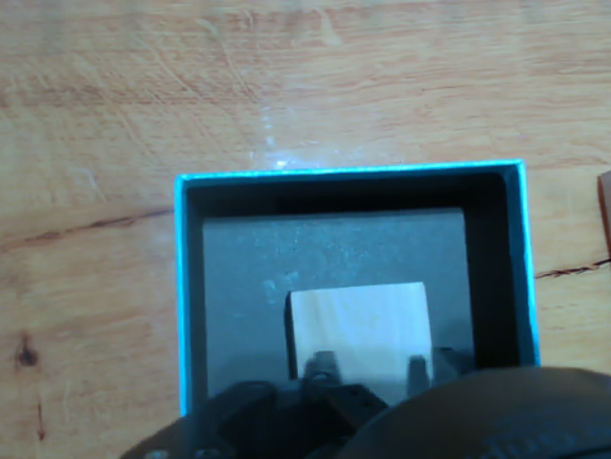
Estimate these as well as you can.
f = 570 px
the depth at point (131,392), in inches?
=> 11.7in
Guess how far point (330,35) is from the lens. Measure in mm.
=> 328mm
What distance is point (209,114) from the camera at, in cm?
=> 31.9cm
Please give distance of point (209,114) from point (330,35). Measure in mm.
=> 82mm
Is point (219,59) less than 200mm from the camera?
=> no
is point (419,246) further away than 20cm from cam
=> yes
